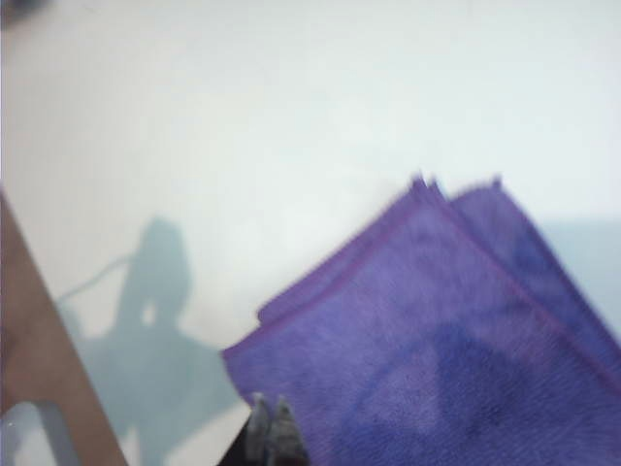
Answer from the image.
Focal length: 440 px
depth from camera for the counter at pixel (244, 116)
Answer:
In this image, the depth of the counter at pixel (244, 116) is roughly 0.309 m.
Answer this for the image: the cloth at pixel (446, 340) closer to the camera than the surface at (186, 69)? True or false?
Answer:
True.
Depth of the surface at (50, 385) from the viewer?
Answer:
Relative to the camera, the surface at (50, 385) sits at a depth of 0.360 m.
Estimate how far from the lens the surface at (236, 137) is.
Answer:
Seen from the camera, the surface at (236, 137) lies at a depth of 0.310 m.
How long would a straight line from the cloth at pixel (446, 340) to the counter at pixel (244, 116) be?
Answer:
In the real scene, the cloth at pixel (446, 340) and the counter at pixel (244, 116) are separated by 0.200 m, point to point.
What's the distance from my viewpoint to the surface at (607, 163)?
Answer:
The surface at (607, 163) is at a depth of 0.203 m.
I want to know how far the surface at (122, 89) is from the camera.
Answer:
The surface at (122, 89) lies at roughly 0.377 m from the camera.
